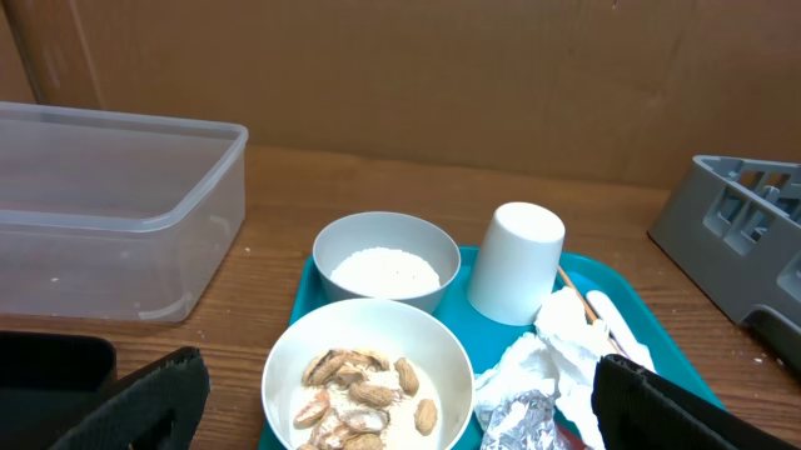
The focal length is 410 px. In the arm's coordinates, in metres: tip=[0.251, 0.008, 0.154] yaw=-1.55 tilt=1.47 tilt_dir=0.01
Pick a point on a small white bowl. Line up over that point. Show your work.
Small white bowl: at (382, 325)
Going straight down, the gripper lands: below the picture
Offset right in the picture ≈ 0.002 m
Offset up in the picture ≈ 0.141 m
Picture right, in the arm's axes = (cos(yaw), sin(yaw)) = (cos(-1.55), sin(-1.55)) = (0.021, -1.000)
Picture up, in the arm's axes = (-sin(yaw), cos(yaw)) = (1.000, 0.021)
Move = offset right × picture right + offset up × picture up = 0.002 × (0.021, -1.000) + 0.141 × (1.000, 0.021) = (0.141, 0.001) m
Goal = tip + move = (0.251, 0.008) + (0.141, 0.001) = (0.392, 0.009) m
Distance to move = √(0.141² + 0.001²) = 0.141 m
Lined up before the move (within 0.02 m)? 0.141 ≥ 0.02, so no
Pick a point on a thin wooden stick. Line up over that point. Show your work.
Thin wooden stick: at (573, 288)
Going straight down, the gripper lands: below the picture
Offset right in the picture ≈ 0.166 m
Offset up in the picture ≈ 0.211 m
Picture right, in the arm's axes = (cos(yaw), sin(yaw)) = (cos(-1.55), sin(-1.55)) = (0.021, -1.000)
Picture up, in the arm's axes = (-sin(yaw), cos(yaw)) = (1.000, 0.021)
Move = offset right × picture right + offset up × picture up = 0.166 × (0.021, -1.000) + 0.211 × (1.000, 0.021) = (0.214, -0.162) m
Goal = tip + move = (0.251, 0.008) + (0.214, -0.162) = (0.465, -0.154) m
Distance to move = √(0.214² + (-0.162)²) = 0.268 m
Lined up before the move (within 0.02 m)? 0.268 ≥ 0.02, so no
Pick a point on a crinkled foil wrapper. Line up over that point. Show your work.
Crinkled foil wrapper: at (521, 425)
Going straight down, the gripper lands: below the picture
Offset right in the picture ≈ 0.086 m
Offset up in the picture ≈ 0.074 m
Picture right, in the arm's axes = (cos(yaw), sin(yaw)) = (cos(-1.55), sin(-1.55)) = (0.021, -1.000)
Picture up, in the arm's axes = (-sin(yaw), cos(yaw)) = (1.000, 0.021)
Move = offset right × picture right + offset up × picture up = 0.086 × (0.021, -1.000) + 0.074 × (1.000, 0.021) = (0.076, -0.084) m
Goal = tip + move = (0.251, 0.008) + (0.076, -0.084) = (0.327, -0.076) m
Distance to move = √(0.076² + (-0.084)²) = 0.113 m
Lined up before the move (within 0.02 m)? 0.113 ≥ 0.02, so no
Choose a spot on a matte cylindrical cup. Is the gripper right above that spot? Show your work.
Matte cylindrical cup: at (516, 266)
Going straight down, the gripper lands: below the picture
Offset right in the picture ≈ 0.101 m
Offset up in the picture ≈ 0.189 m
Picture right, in the arm's axes = (cos(yaw), sin(yaw)) = (cos(-1.55), sin(-1.55)) = (0.021, -1.000)
Picture up, in the arm's axes = (-sin(yaw), cos(yaw)) = (1.000, 0.021)
Move = offset right × picture right + offset up × picture up = 0.101 × (0.021, -1.000) + 0.189 × (1.000, 0.021) = (0.191, -0.097) m
Goal = tip + move = (0.251, 0.008) + (0.191, -0.097) = (0.442, -0.089) m
Distance to move = √(0.191² + (-0.097)²) = 0.214 m
Lined up (within 0.02 m)? 0.214 ≥ 0.02, so no
